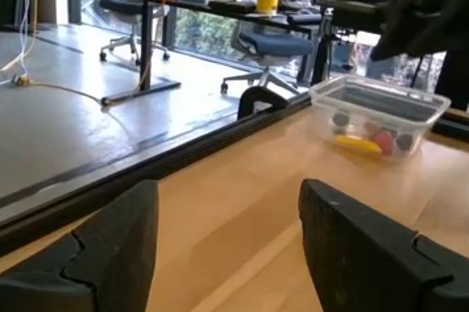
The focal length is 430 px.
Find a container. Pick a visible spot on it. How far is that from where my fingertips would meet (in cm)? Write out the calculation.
Where the fingertips would meet: pixel (231, 203), depth ≈ 11.0 cm
Container: pixel (377, 116), depth ≈ 56.0 cm
Ahead = object depth - fingertip depth = 56.0 - 11.0 = 45.0 cm
Right of the fingertips ≈ 23.3 cm
Down from the fingertips ≈ -3.5 cm
Straight-line distance = √(ahead² + right² + down²) = √(45.0² + 23.3² + (-3.5)²) = 50.8 cm
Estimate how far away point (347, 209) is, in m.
0.085
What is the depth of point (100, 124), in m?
2.710
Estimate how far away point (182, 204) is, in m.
0.439
